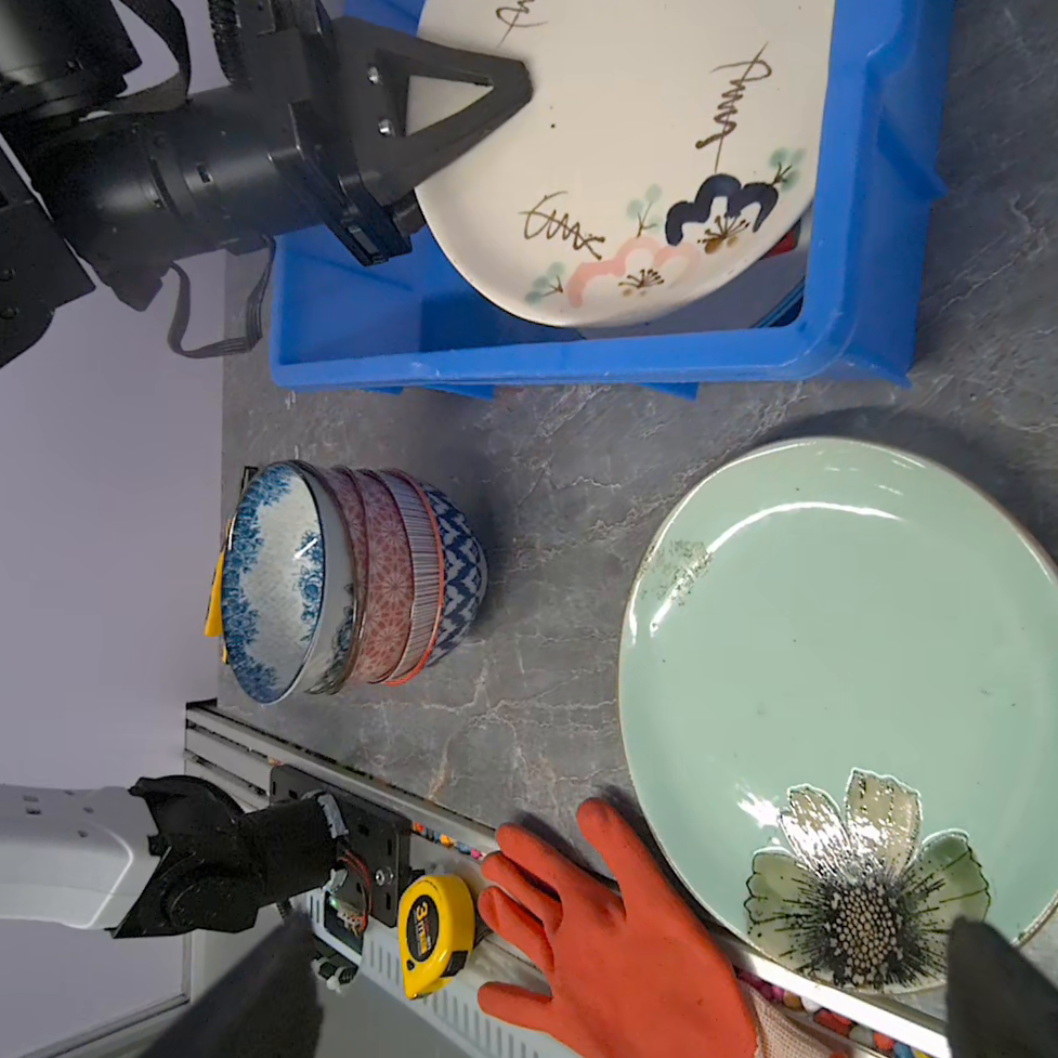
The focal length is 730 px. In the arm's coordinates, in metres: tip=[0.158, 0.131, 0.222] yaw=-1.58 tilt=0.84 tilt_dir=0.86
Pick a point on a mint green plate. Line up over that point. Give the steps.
Mint green plate: pixel (860, 695)
Where the gripper would land: (1011, 721)
Offset right in the picture ~ -0.055 m
Offset up in the picture ~ 0.002 m
Picture right, in the arm's axes = (cos(yaw), sin(yaw)) = (cos(-1.58), sin(-1.58)) = (-0.009, -1.000)
Picture up, in the arm's axes = (-sin(yaw), cos(yaw)) = (1.000, -0.009)
Move = offset right * picture right + offset up * picture up = -0.055 * (-0.009, -1.000) + 0.002 * (1.000, -0.009) = (0.002, 0.055) m
New position = tip + move = (0.158, 0.131) + (0.002, 0.055) = (0.160, 0.186) m
Length of the move = sqrt(0.002**2 + 0.055**2) = 0.055 m
Lined up already (within 0.02 m)? 0.055 >= 0.02, so no
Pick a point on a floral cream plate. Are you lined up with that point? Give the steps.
Floral cream plate: pixel (643, 181)
Where the gripper would land: (1011, 721)
Offset right in the picture ~ -0.122 m
Offset up in the picture ~ 0.198 m
Picture right, in the arm's axes = (cos(yaw), sin(yaw)) = (cos(-1.58), sin(-1.58)) = (-0.009, -1.000)
Picture up, in the arm's axes = (-sin(yaw), cos(yaw)) = (1.000, -0.009)
Move = offset right * picture right + offset up * picture up = -0.122 * (-0.009, -1.000) + 0.198 * (1.000, -0.009) = (0.199, 0.120) m
New position = tip + move = (0.158, 0.131) + (0.199, 0.120) = (0.357, 0.251) m
Length of the move = sqrt(0.199**2 + 0.120**2) = 0.232 m
Lined up (within 0.02 m)? 0.232 >= 0.02, so no
